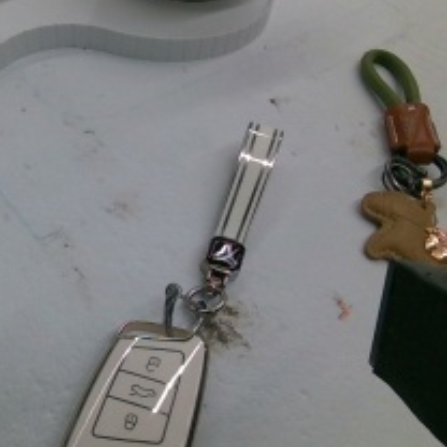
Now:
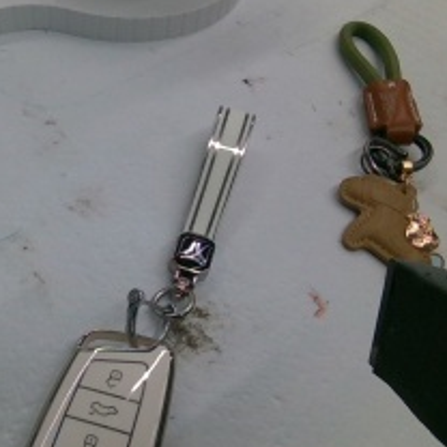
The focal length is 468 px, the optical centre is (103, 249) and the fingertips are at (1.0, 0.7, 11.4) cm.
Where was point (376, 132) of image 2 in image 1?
[397, 151]
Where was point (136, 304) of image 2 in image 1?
[173, 297]
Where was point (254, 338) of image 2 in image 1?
[281, 336]
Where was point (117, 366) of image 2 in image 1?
[155, 353]
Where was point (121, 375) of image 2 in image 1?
[159, 361]
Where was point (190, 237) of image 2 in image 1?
[221, 240]
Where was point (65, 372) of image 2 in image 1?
[106, 358]
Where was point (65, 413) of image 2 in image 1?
[107, 394]
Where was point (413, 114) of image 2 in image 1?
[432, 136]
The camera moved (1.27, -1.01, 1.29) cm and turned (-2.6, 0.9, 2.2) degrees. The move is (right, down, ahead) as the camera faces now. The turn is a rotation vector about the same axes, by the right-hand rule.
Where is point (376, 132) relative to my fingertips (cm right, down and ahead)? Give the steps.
In image 1: (397, 151)
Lens distortion: small
With the camera's turn undone = (397, 151) rotated by (2.6, -0.9, -2.2) degrees = (386, 119)
Parallax in y = 119 - 132 = -13 px
Pixels from centre = 119 - 249 = -130 px
Depth = (focal length * move down - pixels from centre * move ahead) / parallax = (468 * (-1.01) - (-130) * 1.29) / (-13) = (-472.68 - (-167.7)) / (-13) = -304.98 / (-13) = 23.5 cm
Right of the camera: about 13.9 cm
Down from the camera: about -6.0 cm
Offset = (right, down, depth) - fingertips = (13.9, -6.0, 23.5) - (1.0, 0.7, 11.4) = (12.9, -6.7, 12.1) cm
Between the fingers? no
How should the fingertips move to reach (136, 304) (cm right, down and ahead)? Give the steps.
In image 1: (173, 297)
Lens distortion: small
With the camera's turn undone = (173, 297) rotated by (2.6, -0.9, -2.2) degrees = (167, 273)
Parallax in x = 167 - 136 = 31 px
Pixels from centre = 167 - 103 = 64 px
Depth = (focal length * move right - pixels from centre * move ahead) / parallax = (468 * 1.27 - 64 * 1.29) / 31 = (594.36 - 82.56) / 31 = 511.8 / 31 = 16.5 cm
Right of the camera = (x - centre x) * depth / focal length = (136 - 103) * 16.5 / 468 = 1.2 cm
Down from the camera = (y - centre y) * depth / focal length = (304 - 249) * 16.5 / 468 = 1.9 cm
Offset = (right, down, depth) - fingertips = (1.2, 1.9, 16.5) - (1.0, 0.7, 11.4) = (0.2, 1.2, 5.1) cm
Between the fingers? no
